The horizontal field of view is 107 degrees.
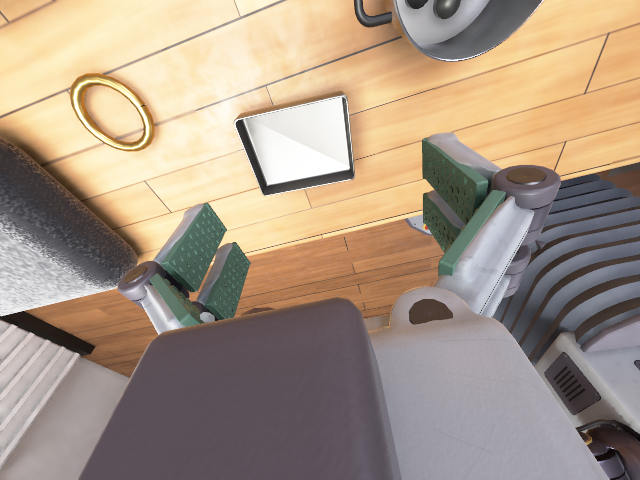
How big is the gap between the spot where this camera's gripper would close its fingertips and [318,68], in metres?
0.332

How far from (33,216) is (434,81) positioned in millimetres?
696

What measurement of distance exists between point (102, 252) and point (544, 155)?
0.904m

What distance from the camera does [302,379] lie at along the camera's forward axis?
2.4cm

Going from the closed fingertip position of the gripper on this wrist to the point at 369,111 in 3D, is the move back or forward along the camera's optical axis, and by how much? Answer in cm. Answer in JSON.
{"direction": "forward", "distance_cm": 26.6}

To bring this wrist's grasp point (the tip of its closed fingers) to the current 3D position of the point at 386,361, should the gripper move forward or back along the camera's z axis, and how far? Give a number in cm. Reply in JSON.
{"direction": "back", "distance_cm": 9.3}

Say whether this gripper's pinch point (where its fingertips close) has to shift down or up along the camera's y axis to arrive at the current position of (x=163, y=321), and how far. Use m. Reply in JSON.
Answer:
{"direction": "down", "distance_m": 0.042}

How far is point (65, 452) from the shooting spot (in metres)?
2.247

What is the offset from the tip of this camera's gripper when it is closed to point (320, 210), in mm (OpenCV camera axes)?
(1, -50, 394)

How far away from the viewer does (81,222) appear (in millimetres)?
455

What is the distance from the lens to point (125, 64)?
348mm

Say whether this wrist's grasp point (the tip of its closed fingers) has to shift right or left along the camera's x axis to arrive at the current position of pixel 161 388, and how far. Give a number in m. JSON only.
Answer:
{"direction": "left", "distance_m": 0.019}

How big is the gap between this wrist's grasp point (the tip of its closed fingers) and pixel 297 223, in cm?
42.0

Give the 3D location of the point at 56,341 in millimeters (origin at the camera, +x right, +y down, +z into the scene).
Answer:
(-2388, 920, 2145)

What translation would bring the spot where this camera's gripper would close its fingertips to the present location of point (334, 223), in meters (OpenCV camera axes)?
(0.034, -0.023, 0.420)

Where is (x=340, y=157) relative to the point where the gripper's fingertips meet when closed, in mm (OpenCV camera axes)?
(38, -140, 314)

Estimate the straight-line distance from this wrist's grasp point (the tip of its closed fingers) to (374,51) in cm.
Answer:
34.7

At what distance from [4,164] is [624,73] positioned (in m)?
0.992

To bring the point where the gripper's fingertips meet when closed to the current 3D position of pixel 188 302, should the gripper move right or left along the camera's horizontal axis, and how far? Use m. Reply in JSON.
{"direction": "left", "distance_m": 0.050}

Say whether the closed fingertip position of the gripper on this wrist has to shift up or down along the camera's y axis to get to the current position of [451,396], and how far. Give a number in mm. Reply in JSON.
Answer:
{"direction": "down", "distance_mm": 40}
